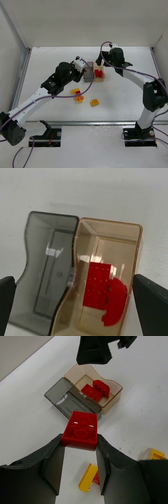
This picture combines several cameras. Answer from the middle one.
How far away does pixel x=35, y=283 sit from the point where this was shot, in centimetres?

Pixel x=35, y=283 sits about 33.4 cm away.

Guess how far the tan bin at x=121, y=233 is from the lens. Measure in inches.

I'd estimate 10.5 in.

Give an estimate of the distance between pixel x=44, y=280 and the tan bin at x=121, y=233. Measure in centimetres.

About 15.1 cm apart.

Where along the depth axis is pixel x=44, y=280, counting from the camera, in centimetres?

33.6 cm or so.

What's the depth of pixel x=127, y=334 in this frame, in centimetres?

Depth: 27.8 cm.

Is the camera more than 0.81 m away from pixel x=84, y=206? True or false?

false

